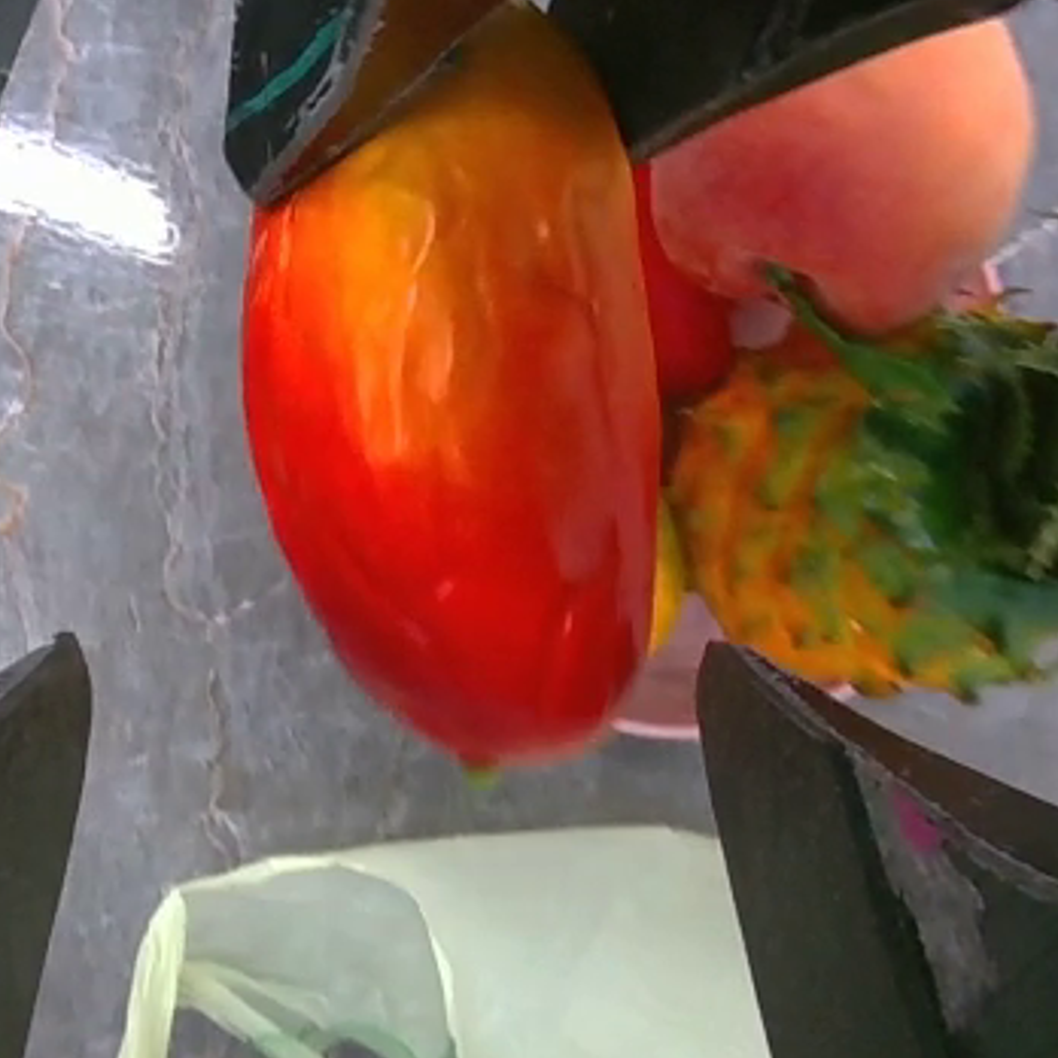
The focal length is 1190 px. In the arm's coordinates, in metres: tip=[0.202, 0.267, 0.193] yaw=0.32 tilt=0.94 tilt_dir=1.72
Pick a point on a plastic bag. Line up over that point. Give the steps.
Plastic bag: pixel (551, 995)
Spot straight below the gripper: (385, 688)
Offset right in the picture ≈ 0.078 m
Offset up in the picture ≈ -0.094 m
Picture right, in the arm's axes = (cos(yaw), sin(yaw)) = (cos(0.32), sin(0.32)) = (0.949, 0.315)
Picture up, in the arm's axes = (-sin(yaw), cos(yaw)) = (-0.315, 0.949)
Move = offset right × picture right + offset up × picture up = 0.078 × (0.949, 0.315) + (-0.094) × (-0.315, 0.949) = (0.104, -0.065) m
New position = tip + move = (0.202, 0.267) + (0.104, -0.065) = (0.306, 0.202) m
Distance to move = √(0.104² + (-0.065)²) = 0.123 m
Lined up before the move (within 0.02 m)? 0.123 ≥ 0.02, so no
